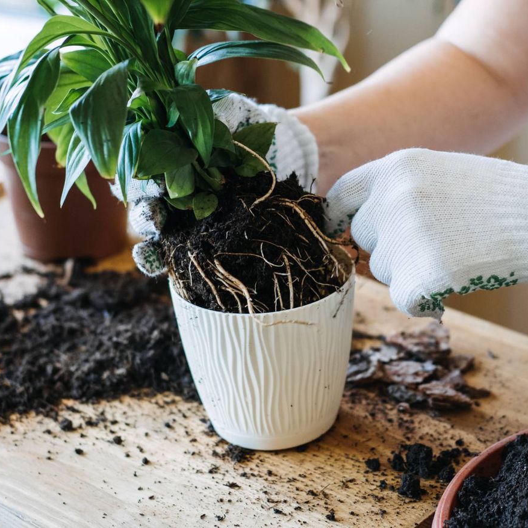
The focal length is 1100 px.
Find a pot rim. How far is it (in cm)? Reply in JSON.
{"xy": [278, 313], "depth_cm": 73.9}
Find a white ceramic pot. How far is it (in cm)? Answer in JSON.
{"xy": [270, 368], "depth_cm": 76.0}
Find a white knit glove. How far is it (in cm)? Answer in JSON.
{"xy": [472, 223], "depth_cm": 71.7}
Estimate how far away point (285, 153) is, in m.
0.831
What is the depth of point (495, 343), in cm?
92.8
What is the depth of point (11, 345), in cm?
95.4
